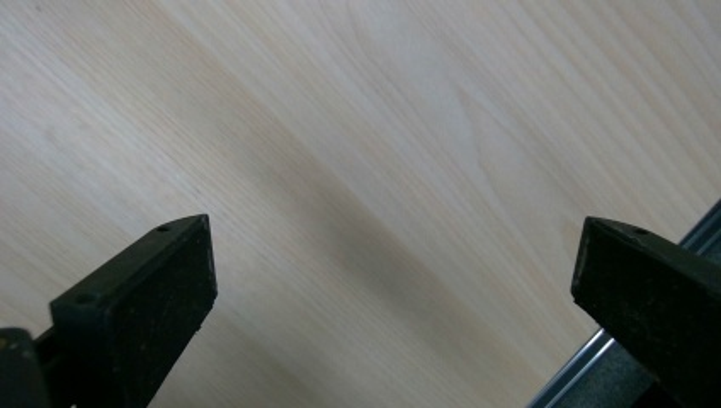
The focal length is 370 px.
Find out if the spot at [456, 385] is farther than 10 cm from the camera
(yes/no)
Yes.
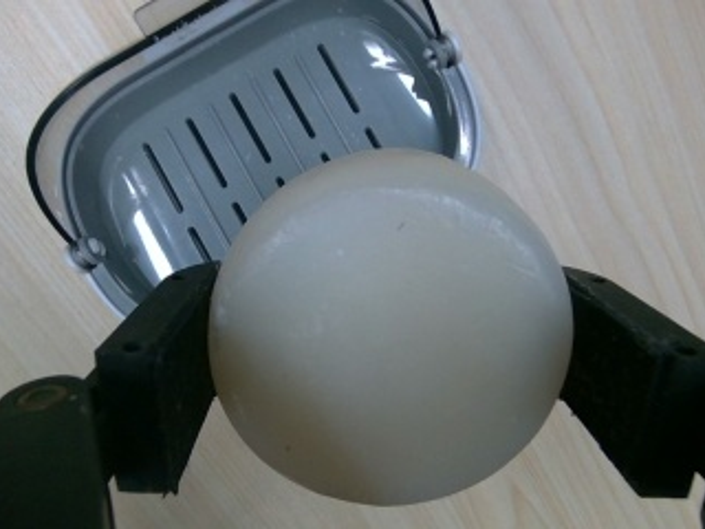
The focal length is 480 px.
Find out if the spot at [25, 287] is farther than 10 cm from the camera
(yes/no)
Yes.
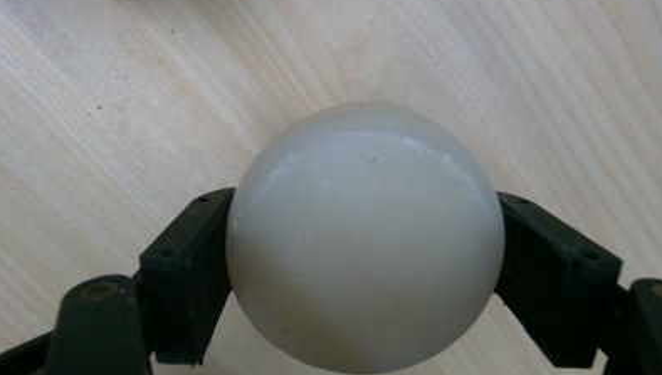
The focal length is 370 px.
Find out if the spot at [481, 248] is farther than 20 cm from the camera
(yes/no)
No.
